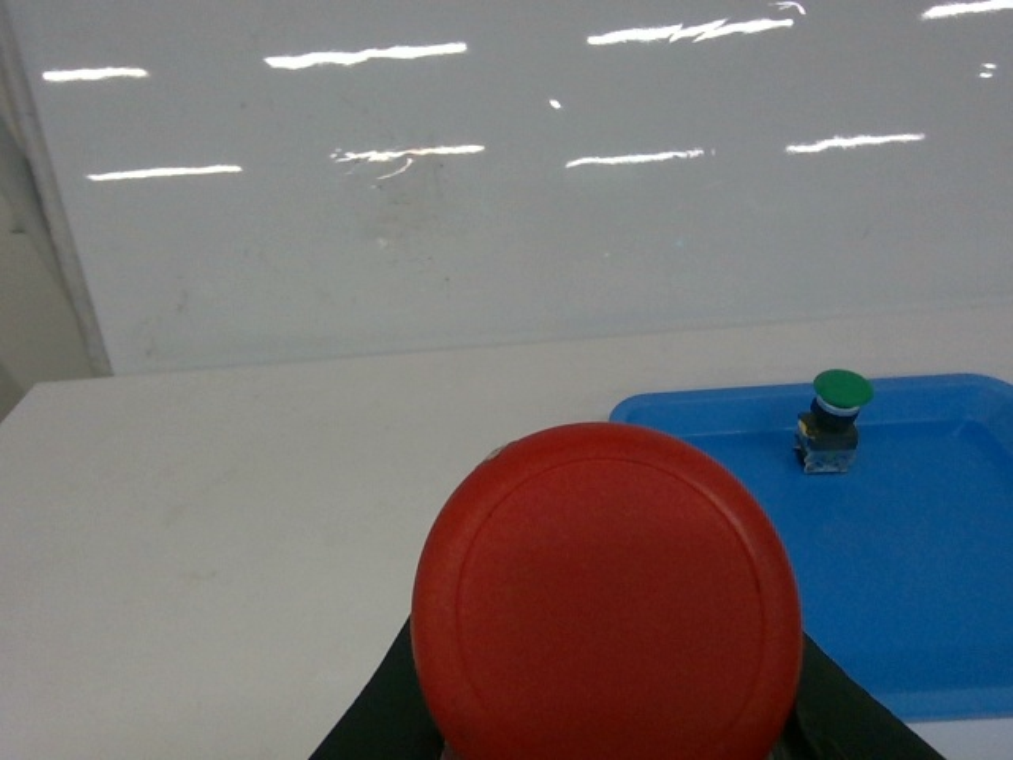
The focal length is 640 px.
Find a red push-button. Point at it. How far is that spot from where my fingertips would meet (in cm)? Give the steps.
Where the fingertips would meet: at (576, 543), depth ≈ 10.0 cm
Red push-button: at (605, 594), depth ≈ 6.3 cm
Ahead = object depth − fingertip depth = 6.3 − 10.0 = -3.7 cm
Right of the fingertips ≈ 0.0 cm
Down from the fingertips ≈ -0.3 cm
Straight-line distance = √(ahead² + right² + down²) = √((-3.7)² + 0.0² + (-0.3)²) = 3.7 cm
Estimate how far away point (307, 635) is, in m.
0.408
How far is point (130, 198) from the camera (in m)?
0.588
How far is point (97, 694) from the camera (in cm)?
38.6
